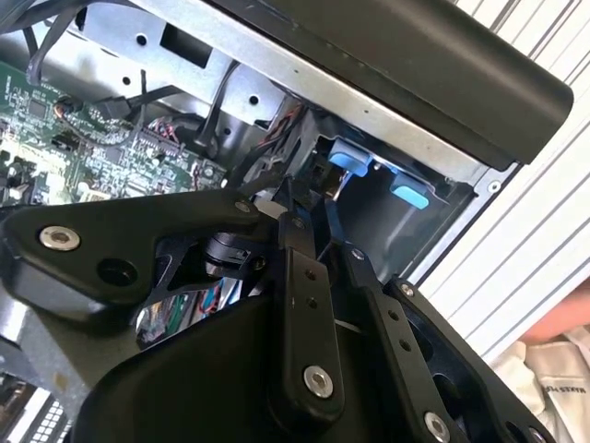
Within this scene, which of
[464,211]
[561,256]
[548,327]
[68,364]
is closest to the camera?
[68,364]

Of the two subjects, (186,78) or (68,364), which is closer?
(68,364)

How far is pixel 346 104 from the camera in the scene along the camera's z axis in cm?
12.7

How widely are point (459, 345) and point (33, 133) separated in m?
0.317

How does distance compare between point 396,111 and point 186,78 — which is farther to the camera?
point 186,78

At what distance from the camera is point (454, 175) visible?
5.54 inches

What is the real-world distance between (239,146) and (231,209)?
202 millimetres

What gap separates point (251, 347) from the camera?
2.90 inches

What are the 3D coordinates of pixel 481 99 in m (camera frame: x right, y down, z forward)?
(0.065, -0.042, 0.126)

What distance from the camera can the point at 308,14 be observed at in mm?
112

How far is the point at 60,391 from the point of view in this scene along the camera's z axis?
0.198ft

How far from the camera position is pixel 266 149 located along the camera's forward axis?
0.210 metres

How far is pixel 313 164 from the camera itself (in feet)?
0.510

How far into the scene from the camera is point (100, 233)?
73 mm

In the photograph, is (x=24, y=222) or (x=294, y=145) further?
(x=294, y=145)

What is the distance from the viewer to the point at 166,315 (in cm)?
27.3

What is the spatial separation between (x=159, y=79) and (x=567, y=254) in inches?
16.26

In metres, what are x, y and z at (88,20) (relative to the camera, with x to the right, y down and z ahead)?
(-0.098, -0.095, 0.172)

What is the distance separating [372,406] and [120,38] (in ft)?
0.631

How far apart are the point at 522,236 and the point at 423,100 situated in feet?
0.977

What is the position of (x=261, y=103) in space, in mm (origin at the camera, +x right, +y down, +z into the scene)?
(-17, -62, 194)

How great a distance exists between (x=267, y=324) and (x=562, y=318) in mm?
653

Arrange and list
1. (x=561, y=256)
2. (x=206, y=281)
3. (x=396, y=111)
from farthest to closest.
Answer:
(x=561, y=256) > (x=396, y=111) > (x=206, y=281)
